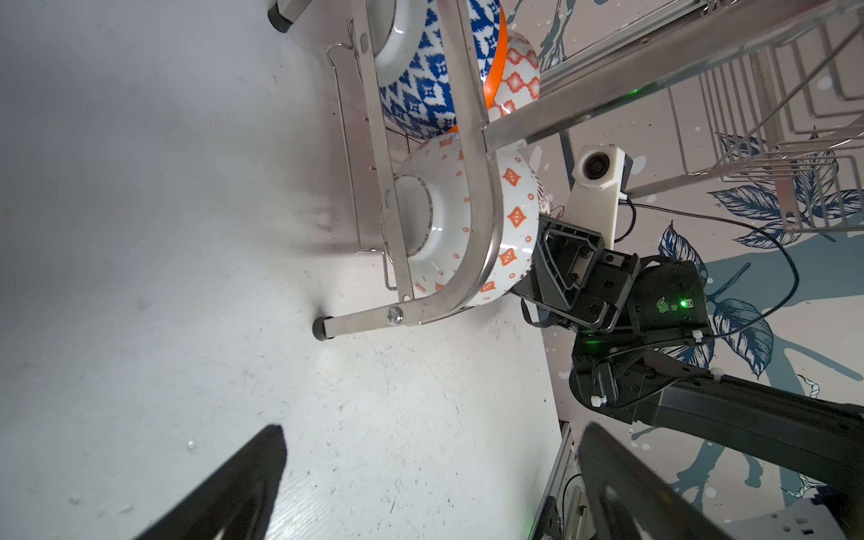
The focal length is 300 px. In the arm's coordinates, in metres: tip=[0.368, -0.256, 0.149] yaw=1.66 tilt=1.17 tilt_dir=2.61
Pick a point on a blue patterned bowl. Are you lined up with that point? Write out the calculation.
Blue patterned bowl: at (429, 78)
Spot straight below the gripper: (226, 421)
Error right in the picture ≈ 0.027 m
Error up in the picture ≈ 0.186 m
Picture right, in the arm's axes = (cos(yaw), sin(yaw)) = (cos(1.66), sin(1.66)) = (-0.089, 0.996)
Picture up, in the arm's axes = (-sin(yaw), cos(yaw)) = (-0.996, -0.089)
Move = error right * picture right + error up * picture up = 0.027 * (-0.089, 0.996) + 0.186 * (-0.996, -0.089) = (-0.188, 0.010) m
New position = tip + move = (0.368, -0.256) + (-0.188, 0.010) = (0.180, -0.246) m
Distance to move = sqrt((-0.188)^2 + 0.010^2) = 0.188 m
Lined up (within 0.02 m)? 0.188 >= 0.02, so no
